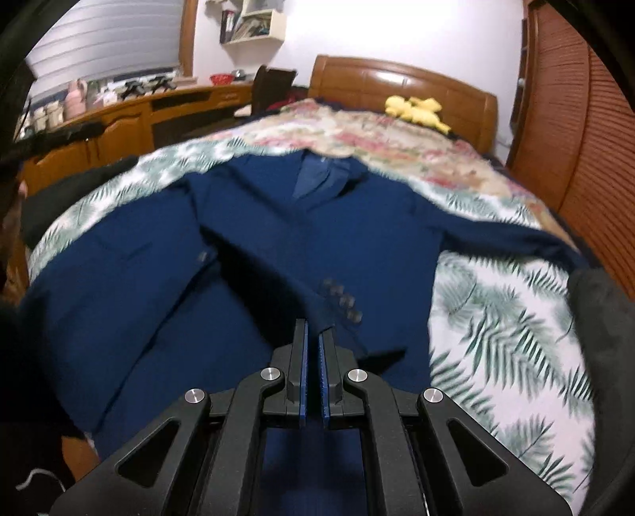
How far is the surface at 149,178 from where the picture was taken?
(A) 51 in
(B) 18 in
(C) 30 in
(D) 87 in
(B) 18 in

Between the surface at 401,193 and the surface at 485,147, what's the distance?
(A) 29 in
(B) 63 in
(B) 63 in

In the actual world, the surface at 183,250 is how far from the surface at 410,321?
(A) 2 in
(B) 6 in
(C) 9 in
(D) 4 in
(C) 9 in

Which is nearer to us in this shot, the surface at 248,105 or the surface at 485,147?
(A) the surface at 485,147
(B) the surface at 248,105
(A) the surface at 485,147

Depth of the surface at 401,193 from the viewer?
(A) 10 in
(B) 6 in
(C) 17 in
(C) 17 in

Could you figure out which of the surface at 410,321 and the surface at 332,128 is farther away?
(A) the surface at 410,321
(B) the surface at 332,128
(B) the surface at 332,128

